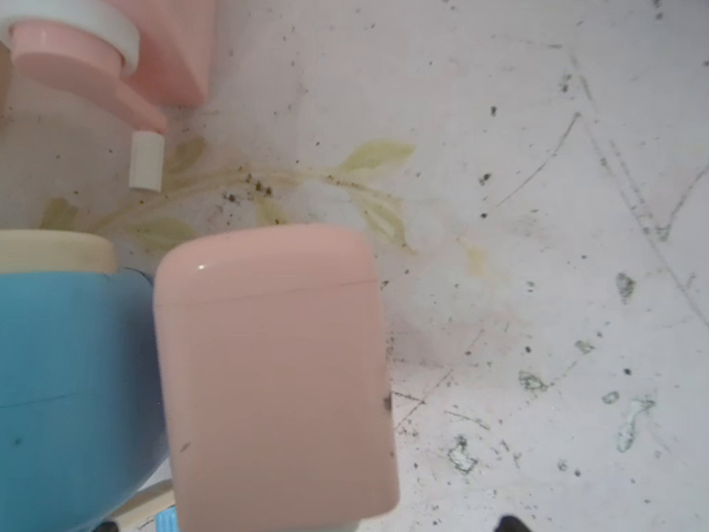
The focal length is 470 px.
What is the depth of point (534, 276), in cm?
18.2
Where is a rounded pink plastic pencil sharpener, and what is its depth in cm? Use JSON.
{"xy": [271, 375], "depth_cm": 10.1}
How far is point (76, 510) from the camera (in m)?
0.103
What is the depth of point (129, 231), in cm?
18.3
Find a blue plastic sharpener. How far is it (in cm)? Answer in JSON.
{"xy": [12, 397], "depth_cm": 9.9}
